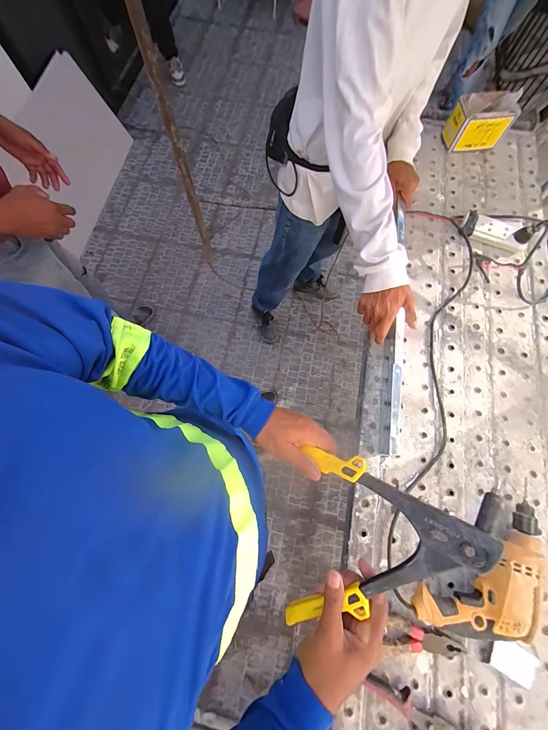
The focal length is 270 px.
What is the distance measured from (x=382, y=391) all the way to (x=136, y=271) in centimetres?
171.0

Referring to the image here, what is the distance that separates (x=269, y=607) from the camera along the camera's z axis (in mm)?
1198

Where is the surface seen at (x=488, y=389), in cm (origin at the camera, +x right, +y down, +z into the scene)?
(45.7, 5.3, 57.1)

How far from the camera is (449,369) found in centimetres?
58.4

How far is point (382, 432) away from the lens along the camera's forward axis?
546mm

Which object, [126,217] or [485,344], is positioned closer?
[485,344]

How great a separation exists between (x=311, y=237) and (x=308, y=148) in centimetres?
30.1

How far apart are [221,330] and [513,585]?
1.483 meters

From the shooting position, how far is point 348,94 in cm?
43.2

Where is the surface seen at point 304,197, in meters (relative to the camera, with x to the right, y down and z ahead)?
(0.089, -0.492, 0.787)

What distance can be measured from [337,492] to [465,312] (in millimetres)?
993

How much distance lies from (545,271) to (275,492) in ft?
4.186

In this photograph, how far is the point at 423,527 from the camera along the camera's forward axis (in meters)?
0.298

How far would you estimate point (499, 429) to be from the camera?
1.780 ft

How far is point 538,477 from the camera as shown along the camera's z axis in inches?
20.59

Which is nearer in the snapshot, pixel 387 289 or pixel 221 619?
pixel 221 619

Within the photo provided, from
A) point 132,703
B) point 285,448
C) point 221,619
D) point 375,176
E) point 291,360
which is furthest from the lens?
point 291,360

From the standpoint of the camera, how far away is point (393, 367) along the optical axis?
0.539 m

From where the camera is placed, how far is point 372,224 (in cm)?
48.1

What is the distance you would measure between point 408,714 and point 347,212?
2.671ft

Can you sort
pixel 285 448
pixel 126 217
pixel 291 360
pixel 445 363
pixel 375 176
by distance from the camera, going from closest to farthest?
pixel 285 448 → pixel 375 176 → pixel 445 363 → pixel 291 360 → pixel 126 217

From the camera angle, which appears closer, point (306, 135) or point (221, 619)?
point (221, 619)

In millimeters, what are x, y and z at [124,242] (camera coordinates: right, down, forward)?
(-996, -814, 1784)
